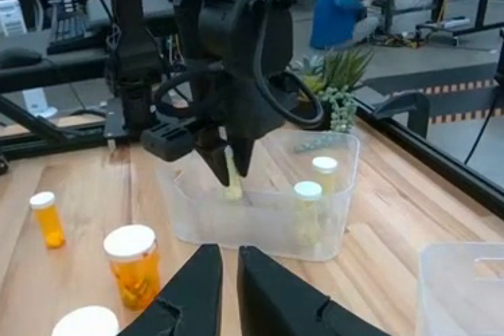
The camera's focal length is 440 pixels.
[request] To move the white cap at pixel 131,239 off the picture by the shortest route, should it be slid right or left?
[reply] Left
[request] Turn this picture through a full turn: is the white cap at pixel 131,239 then on the left or right of it?
[reply] Left
[request] Of right or left, which half of the picture contains the bottle at pixel 43,206?
[reply] Left
